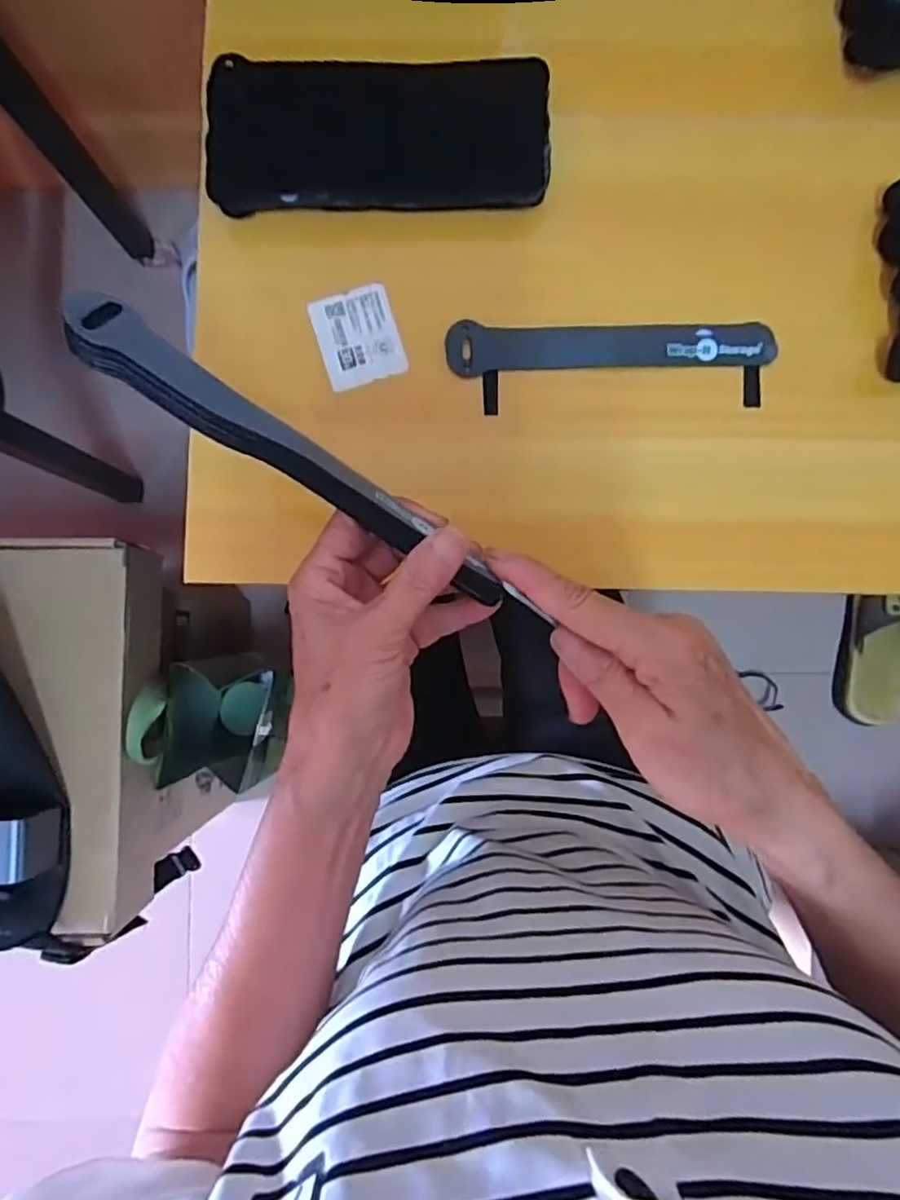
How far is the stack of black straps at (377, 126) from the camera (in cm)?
39.2
